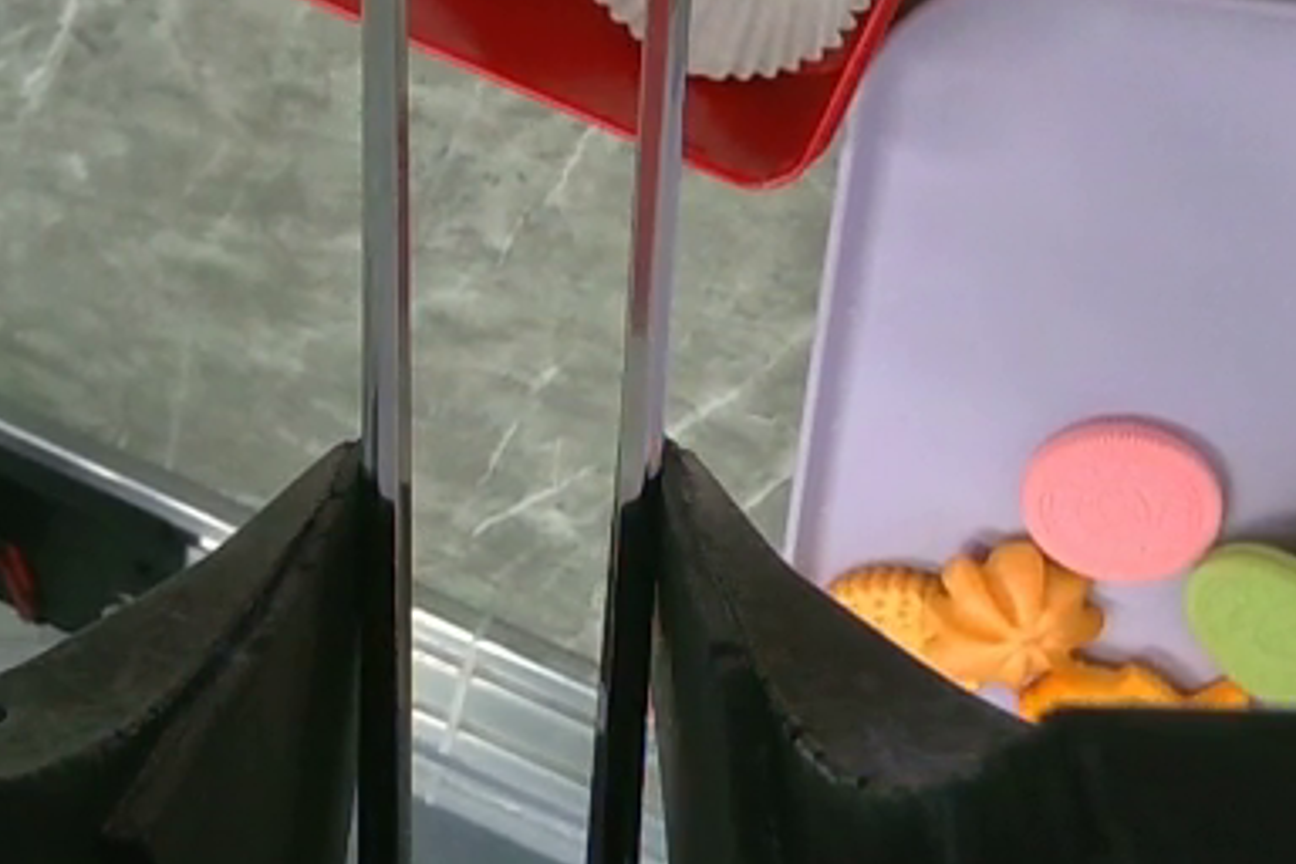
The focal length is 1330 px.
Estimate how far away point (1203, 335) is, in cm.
29.2
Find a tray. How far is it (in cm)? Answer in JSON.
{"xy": [507, 11], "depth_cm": 27.0}
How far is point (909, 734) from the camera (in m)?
0.072
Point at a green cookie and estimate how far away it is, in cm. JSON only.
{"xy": [1287, 636], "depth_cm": 29.9}
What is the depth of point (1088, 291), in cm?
29.6
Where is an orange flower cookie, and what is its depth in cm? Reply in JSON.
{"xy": [1017, 612], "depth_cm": 32.7}
